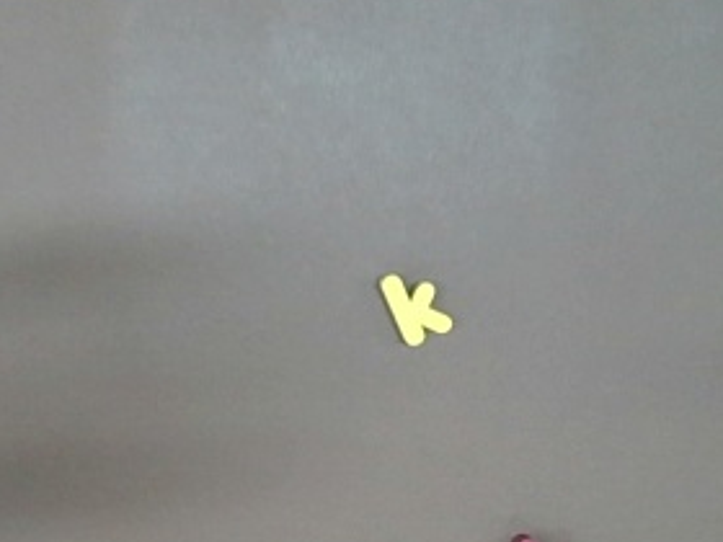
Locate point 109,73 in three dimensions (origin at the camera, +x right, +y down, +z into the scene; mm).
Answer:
(-107, -84, 420)

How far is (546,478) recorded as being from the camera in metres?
0.471

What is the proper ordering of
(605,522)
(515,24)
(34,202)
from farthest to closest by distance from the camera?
(605,522), (515,24), (34,202)

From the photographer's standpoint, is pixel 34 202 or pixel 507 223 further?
pixel 507 223

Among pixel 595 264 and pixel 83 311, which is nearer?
pixel 83 311

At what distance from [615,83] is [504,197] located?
6.8 centimetres

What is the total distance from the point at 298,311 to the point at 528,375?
10.8 centimetres

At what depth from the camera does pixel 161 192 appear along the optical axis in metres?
0.428

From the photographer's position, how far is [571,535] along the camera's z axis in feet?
1.563

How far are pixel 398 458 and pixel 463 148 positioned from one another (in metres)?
0.141

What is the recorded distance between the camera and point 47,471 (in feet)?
1.411

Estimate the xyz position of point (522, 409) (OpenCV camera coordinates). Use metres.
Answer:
(0.072, 0.063, 0.466)

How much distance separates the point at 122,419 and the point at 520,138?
0.701 feet

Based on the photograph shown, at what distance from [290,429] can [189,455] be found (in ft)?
0.154

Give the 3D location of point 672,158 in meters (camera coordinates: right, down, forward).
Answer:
(0.134, -0.048, 0.468)

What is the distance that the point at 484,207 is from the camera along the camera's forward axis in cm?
45.4

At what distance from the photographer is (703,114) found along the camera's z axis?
468mm

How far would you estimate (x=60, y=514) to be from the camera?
0.433m

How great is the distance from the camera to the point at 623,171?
46.4 cm

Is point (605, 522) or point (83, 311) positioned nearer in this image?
point (83, 311)

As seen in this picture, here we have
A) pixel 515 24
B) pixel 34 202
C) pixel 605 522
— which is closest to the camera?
pixel 34 202

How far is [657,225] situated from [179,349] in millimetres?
219

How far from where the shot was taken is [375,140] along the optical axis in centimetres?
44.3
